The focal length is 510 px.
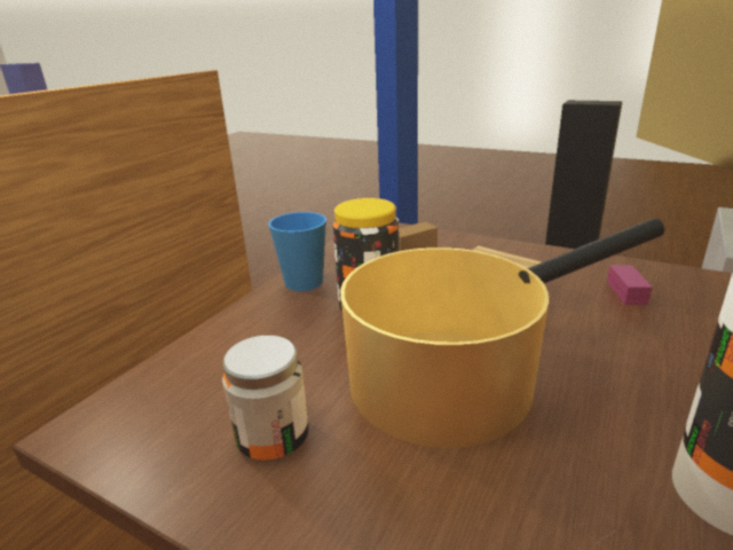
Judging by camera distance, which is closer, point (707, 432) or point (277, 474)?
point (707, 432)

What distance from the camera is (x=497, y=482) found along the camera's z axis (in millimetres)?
428

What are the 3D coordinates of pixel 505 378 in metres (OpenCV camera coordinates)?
(0.121, 0.090, 0.442)

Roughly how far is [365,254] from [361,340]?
0.19 m

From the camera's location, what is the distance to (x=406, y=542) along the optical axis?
1.253ft

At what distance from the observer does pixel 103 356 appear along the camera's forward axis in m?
0.97

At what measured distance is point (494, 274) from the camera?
0.57 metres

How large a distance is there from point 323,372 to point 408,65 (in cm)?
166.7

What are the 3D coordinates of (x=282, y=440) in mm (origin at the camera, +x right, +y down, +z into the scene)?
(-74, 146, 449)

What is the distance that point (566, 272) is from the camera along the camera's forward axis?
535 millimetres

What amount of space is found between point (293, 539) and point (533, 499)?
19.3 cm

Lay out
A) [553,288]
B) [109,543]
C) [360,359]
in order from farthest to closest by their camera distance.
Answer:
[109,543] → [553,288] → [360,359]

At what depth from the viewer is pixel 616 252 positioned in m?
0.55

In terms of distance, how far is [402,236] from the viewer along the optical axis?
757mm

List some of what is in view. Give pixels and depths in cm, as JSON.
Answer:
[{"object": "block", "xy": [629, 284], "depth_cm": 67.6}, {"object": "pot", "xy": [455, 309], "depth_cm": 61.6}, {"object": "jar", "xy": [266, 397], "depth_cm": 42.4}, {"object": "cup", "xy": [300, 249], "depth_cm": 71.7}]

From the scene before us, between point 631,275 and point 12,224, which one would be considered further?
point 12,224

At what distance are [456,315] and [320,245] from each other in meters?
0.23

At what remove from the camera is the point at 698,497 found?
15.33 inches
